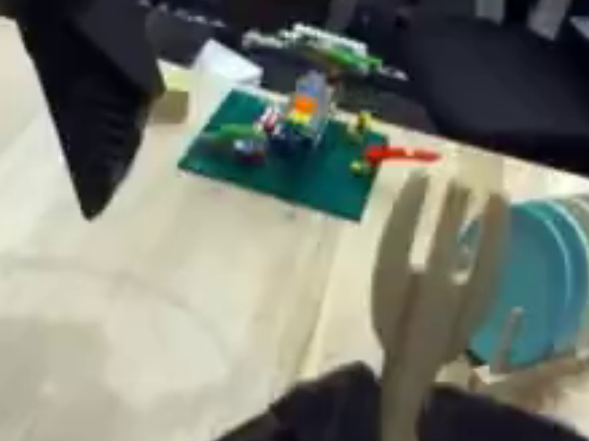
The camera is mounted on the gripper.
Input: How far away does the spot at 173,125 sit from the point where this was shot?
A: 136.9 cm
B: 210.7 cm
C: 88.9 cm
D: 57.8 cm
Output: C
Input: Depth of the spot at 246,313 from the viewer?
A: 33.2 cm
B: 69.8 cm
C: 48.1 cm
Output: B
Input: Straight-line distance, the spot at 141,162 to the spot at 297,329?
A: 14.2 cm
B: 22.5 cm
Output: B
Input: How far off is the spot at 297,329 from whoever took this picture?
A: 69.2 cm
B: 137.9 cm
Output: A
Input: How far is the spot at 568,418 from the spot at 246,313?
A: 45.4 cm
B: 23.9 cm
C: 164.3 cm
D: 86.3 cm
Output: B
Input: Measure how far the spot at 173,125 and the spot at 130,297 are from each other.
A: 47.3 cm
B: 92.3 cm
C: 180.2 cm
D: 24.2 cm
Output: D
Input: i need the depth for the spot at 515,49
A: 194.7 cm
B: 118.5 cm
Output: A
Input: Is the spot at 130,297 less than 100 cm from the camera?
A: Yes
B: No
Output: A
